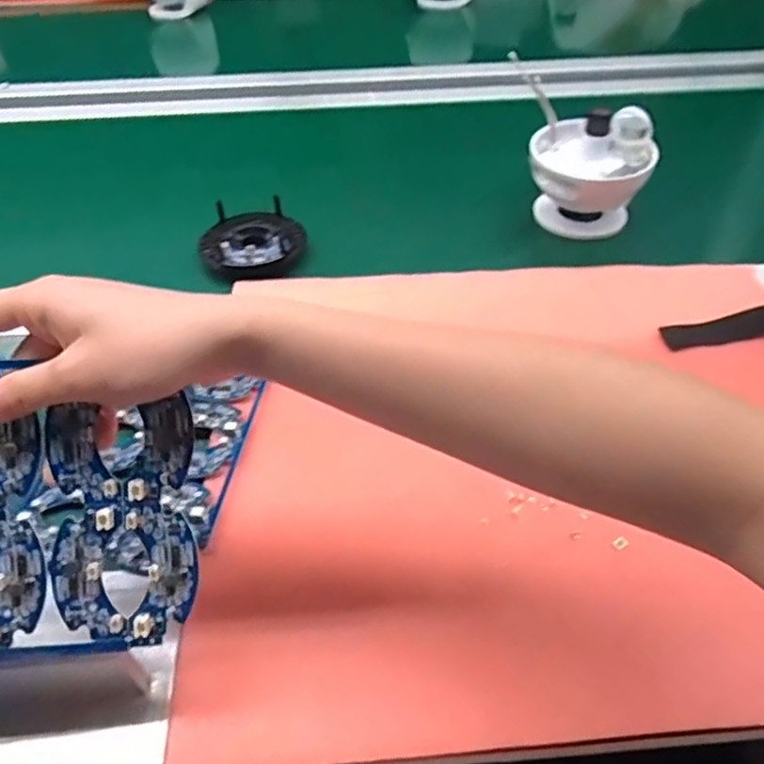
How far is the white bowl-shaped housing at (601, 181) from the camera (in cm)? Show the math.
Edges: (595, 111), (595, 239)
Actual size ≈ 13.1 cm
Apparent size = 239 − 111 = 128 px
Focal length ≈ 640 px
Depth = focal length × actual size ÷ apparent size = 640 × 13.1 ÷ 128 = 65.5 cm
